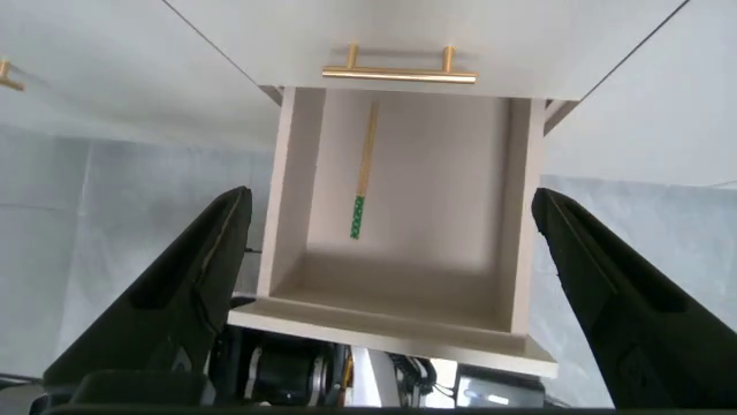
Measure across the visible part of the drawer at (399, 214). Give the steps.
Physical span ≈ 35.7 cm
Edges: (270, 194), (534, 236)
Span in pixels = √((534 − 270)² + (236 − 194)²) = 267 px
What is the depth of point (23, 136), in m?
0.946
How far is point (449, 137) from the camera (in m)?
0.624
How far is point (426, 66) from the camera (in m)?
0.355
